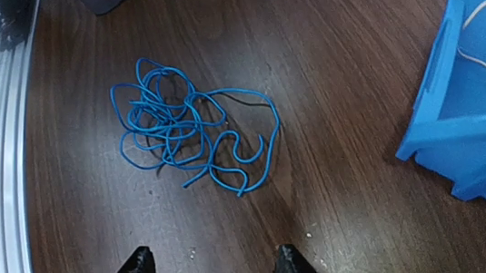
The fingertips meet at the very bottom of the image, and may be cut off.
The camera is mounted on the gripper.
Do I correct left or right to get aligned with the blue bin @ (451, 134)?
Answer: right
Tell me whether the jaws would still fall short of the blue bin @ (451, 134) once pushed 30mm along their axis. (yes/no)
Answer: yes
